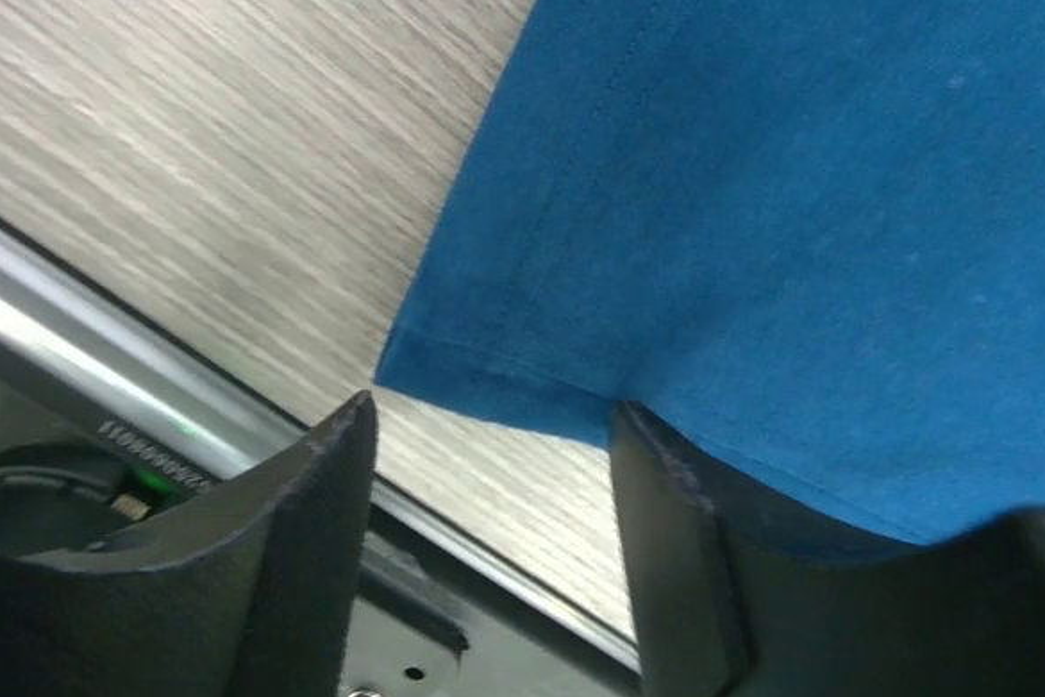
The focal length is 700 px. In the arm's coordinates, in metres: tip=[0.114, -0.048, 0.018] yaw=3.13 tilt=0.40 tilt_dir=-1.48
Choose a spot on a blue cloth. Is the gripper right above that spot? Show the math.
Blue cloth: pixel (767, 195)
Spot straight below the gripper: (498, 396)
Gap right in the picture ≈ 0.052 m
Gap up in the picture ≈ 0.047 m
Picture right, in the arm's axes = (cos(yaw), sin(yaw)) = (cos(3.13), sin(3.13)) = (-1.000, 0.012)
Picture up, in the arm's axes = (-sin(yaw), cos(yaw)) = (-0.012, -1.000)
Move = gap right × picture right + gap up × picture up = 0.052 × (-1.000, 0.012) + 0.047 × (-0.012, -1.000) = (-0.053, -0.046) m
Goal = tip + move = (0.114, -0.048) + (-0.053, -0.046) = (0.061, -0.094) m
Length of the move = √((-0.053)² + (-0.046)²) = 0.070 m
Lined up (within 0.02 m)? 0.070 ≥ 0.02, so no
